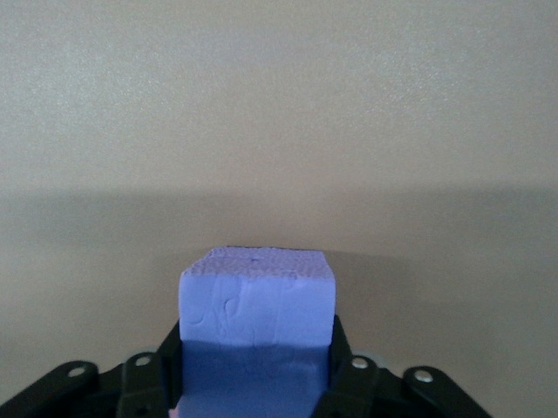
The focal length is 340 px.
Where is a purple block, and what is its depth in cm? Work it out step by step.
Pixel: (258, 305)
Opposite edges: (180, 332), (330, 332)
Apparent size = 330 - 180 = 150 px
Real size: about 5.6 cm
Distance from the camera = focal length * real size / apparent size = 340 * 5.6 / 150 = 12.7 cm
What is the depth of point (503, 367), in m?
0.185
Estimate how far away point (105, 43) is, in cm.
16.0
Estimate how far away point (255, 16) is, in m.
0.156
